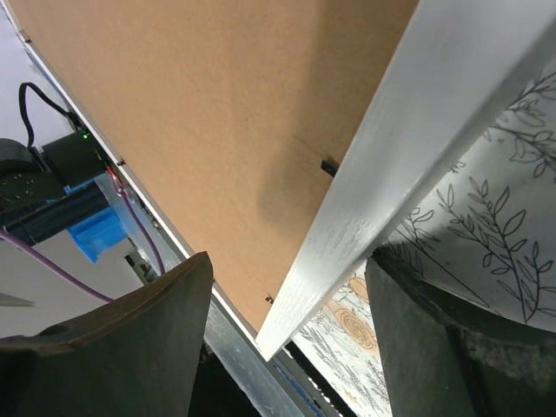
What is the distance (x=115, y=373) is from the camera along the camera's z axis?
0.224 ft

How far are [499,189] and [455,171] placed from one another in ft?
0.039

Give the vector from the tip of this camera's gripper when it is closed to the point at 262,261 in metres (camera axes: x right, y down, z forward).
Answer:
(-0.014, 0.015, 0.099)

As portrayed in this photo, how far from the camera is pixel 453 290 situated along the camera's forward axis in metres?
0.122

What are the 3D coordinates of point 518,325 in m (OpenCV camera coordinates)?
(0.049, 0.024, 0.074)

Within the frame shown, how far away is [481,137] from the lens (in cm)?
8.7

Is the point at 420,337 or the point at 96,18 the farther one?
the point at 96,18

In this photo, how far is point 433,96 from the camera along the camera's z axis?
0.080 meters

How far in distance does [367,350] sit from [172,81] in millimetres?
180

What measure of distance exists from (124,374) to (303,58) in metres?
0.099

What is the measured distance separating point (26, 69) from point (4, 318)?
5.739 feet

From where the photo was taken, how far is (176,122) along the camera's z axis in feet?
0.763

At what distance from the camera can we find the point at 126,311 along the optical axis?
0.088 m

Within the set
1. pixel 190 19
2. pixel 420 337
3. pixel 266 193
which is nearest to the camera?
pixel 420 337

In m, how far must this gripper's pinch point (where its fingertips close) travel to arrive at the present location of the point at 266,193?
0.050

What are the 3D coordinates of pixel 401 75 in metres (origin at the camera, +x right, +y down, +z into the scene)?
(0.028, -0.030, 0.083)

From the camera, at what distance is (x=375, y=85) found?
0.101 meters

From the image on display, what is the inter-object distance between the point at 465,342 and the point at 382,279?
0.056 m

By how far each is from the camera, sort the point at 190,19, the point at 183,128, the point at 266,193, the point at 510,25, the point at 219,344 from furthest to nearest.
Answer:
1. the point at 219,344
2. the point at 183,128
3. the point at 266,193
4. the point at 190,19
5. the point at 510,25

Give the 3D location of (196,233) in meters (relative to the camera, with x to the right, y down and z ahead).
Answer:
(-0.072, 0.022, 0.337)

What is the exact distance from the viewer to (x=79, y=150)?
474 millimetres

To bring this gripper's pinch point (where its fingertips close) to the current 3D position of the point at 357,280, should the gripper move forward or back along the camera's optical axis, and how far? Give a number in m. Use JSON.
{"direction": "forward", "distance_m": 0.020}

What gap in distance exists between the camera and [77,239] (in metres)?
0.919

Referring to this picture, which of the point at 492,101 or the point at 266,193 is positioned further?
the point at 266,193

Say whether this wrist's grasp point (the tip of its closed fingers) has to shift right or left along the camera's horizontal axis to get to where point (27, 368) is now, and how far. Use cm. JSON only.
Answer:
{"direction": "left", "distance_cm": 3.6}

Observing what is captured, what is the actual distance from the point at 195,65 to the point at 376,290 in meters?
0.130
